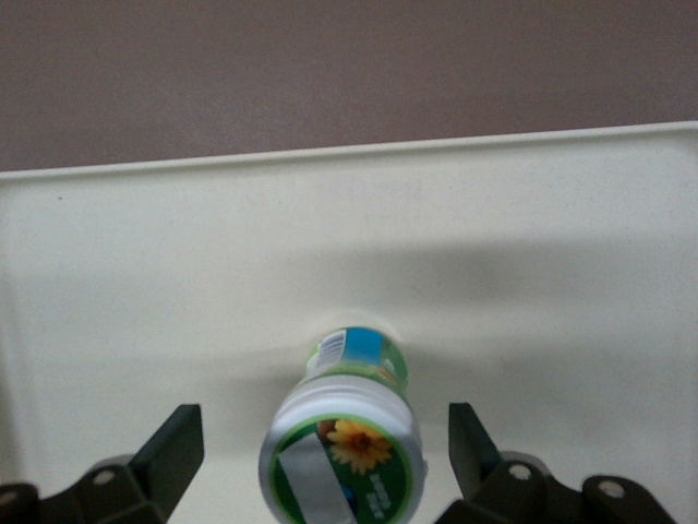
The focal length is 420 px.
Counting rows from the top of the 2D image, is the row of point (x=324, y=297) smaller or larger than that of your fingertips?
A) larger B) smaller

B) smaller

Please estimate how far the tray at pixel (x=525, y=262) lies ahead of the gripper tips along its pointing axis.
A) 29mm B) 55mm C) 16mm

B) 55mm

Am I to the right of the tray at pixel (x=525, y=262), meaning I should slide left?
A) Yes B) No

B) No

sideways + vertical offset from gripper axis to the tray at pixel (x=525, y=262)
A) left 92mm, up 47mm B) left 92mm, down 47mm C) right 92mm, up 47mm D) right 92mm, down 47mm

C) right 92mm, up 47mm

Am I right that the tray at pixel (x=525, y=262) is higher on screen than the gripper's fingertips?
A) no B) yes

B) yes

